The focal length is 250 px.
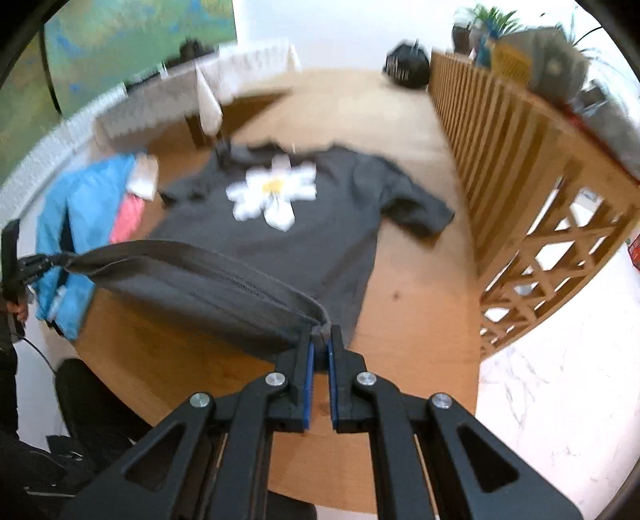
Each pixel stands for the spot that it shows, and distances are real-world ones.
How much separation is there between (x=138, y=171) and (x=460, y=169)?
91.1 centimetres

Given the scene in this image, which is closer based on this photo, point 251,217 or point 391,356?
point 391,356

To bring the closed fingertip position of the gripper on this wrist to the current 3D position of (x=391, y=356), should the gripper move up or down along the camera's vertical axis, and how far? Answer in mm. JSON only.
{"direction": "down", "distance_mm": 76}

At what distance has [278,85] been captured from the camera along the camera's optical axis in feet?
3.812

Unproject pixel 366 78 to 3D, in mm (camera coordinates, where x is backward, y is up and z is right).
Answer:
(-1192, 1199, 312)

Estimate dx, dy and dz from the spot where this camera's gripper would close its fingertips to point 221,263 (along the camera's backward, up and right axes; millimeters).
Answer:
(-35, 40, -69)

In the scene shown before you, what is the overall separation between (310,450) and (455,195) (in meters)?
0.533

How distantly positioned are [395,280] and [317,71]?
186.4 centimetres

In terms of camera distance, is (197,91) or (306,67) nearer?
(197,91)

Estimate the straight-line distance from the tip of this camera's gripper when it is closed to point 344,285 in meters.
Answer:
0.212

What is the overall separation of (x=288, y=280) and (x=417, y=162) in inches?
17.52

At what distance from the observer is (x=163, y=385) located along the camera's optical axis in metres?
0.273

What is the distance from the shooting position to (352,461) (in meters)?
0.215

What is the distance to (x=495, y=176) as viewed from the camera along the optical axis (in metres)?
0.302

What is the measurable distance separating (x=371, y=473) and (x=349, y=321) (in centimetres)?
20.0

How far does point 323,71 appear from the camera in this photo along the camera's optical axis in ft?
4.629

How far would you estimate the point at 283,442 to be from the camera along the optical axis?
23.4cm

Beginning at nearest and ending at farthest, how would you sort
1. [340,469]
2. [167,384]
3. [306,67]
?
[340,469] < [167,384] < [306,67]

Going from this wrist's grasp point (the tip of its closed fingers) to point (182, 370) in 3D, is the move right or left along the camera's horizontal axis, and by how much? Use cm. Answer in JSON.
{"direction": "left", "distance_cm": 19.1}

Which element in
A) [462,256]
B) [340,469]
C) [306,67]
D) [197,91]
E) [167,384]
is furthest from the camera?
[306,67]

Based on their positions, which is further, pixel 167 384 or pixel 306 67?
pixel 306 67

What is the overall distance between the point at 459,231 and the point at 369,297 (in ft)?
0.746

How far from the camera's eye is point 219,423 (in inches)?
2.40

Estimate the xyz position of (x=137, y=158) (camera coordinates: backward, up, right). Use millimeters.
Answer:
(-587, 360, -592)

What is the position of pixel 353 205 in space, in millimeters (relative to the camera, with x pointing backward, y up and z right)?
(-431, 112, 66)

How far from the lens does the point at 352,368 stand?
8.9 cm

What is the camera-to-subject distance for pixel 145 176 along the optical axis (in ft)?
1.952
